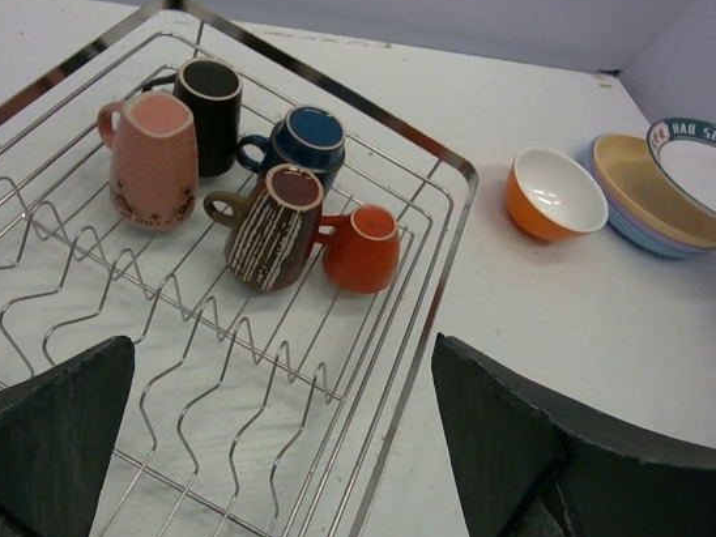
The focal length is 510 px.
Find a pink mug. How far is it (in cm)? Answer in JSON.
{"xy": [154, 171], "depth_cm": 35.1}
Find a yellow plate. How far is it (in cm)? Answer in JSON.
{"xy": [630, 175], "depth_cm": 66.4}
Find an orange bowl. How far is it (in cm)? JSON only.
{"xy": [554, 199], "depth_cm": 58.8}
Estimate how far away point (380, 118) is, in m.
0.429
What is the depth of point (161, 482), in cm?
33.6
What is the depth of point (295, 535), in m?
0.346
